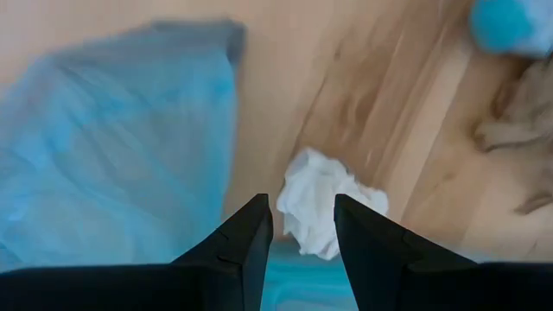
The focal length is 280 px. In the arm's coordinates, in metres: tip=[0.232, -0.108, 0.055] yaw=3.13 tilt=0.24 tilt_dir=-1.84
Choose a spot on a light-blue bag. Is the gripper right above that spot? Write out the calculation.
Light-blue bag: pixel (92, 111)
Spot straight below the gripper: (292, 183)
Error right in the picture ≈ -0.109 m
Error up in the picture ≈ 0.041 m
Picture right, in the arm's axes = (cos(yaw), sin(yaw)) = (cos(3.13), sin(3.13)) = (-1.000, 0.012)
Picture up, in the arm's axes = (-sin(yaw), cos(yaw)) = (-0.012, -1.000)
Move = error right × picture right + error up × picture up = -0.109 × (-1.000, 0.012) + 0.041 × (-0.012, -1.000) = (0.109, -0.042) m
New position = tip + move = (0.232, -0.108) + (0.109, -0.042) = (0.341, -0.150) m
Distance to move = √(0.109² + (-0.042)²) = 0.117 m
Lined up (within 0.02 m)? 0.117 ≥ 0.02, so no
